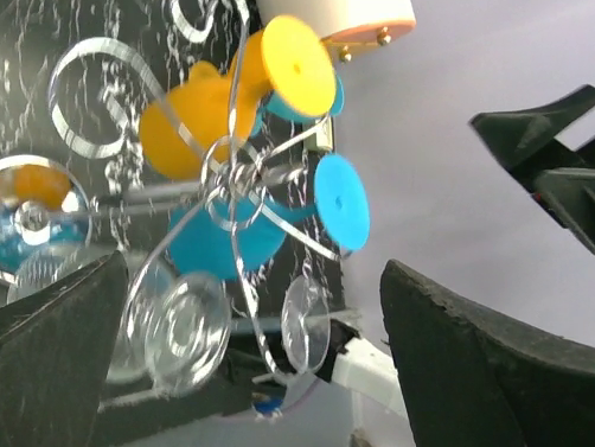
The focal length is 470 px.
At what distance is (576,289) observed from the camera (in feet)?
2.515

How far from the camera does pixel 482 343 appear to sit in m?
0.086

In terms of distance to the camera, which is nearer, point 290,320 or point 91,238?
point 290,320

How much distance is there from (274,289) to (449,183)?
0.390 m

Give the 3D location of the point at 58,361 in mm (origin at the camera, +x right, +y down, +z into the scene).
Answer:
(-52, 30, 97)

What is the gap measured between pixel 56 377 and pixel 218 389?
2.038 ft

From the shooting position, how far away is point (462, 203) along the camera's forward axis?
881 millimetres

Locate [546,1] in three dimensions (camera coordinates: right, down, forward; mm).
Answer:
(423, -377, 807)

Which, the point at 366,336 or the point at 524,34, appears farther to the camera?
the point at 366,336

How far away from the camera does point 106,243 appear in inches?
21.68

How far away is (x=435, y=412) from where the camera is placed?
10.7cm

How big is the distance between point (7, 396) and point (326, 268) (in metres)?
0.862

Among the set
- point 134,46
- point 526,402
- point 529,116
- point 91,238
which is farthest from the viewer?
point 134,46

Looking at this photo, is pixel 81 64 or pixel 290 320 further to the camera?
pixel 81 64

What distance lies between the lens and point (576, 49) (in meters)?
0.775

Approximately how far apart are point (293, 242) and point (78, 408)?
0.744 metres

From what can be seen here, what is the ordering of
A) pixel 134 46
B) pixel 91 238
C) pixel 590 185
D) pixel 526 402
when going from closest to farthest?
1. pixel 526 402
2. pixel 590 185
3. pixel 91 238
4. pixel 134 46

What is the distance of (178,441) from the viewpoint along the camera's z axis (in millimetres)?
613

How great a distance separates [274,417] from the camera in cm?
77.0

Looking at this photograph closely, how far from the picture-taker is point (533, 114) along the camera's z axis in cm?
41.5

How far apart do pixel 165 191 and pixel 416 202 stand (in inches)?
28.50

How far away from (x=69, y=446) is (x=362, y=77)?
1012 mm

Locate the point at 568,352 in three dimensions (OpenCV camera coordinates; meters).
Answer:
(0.044, 0.021, 0.080)
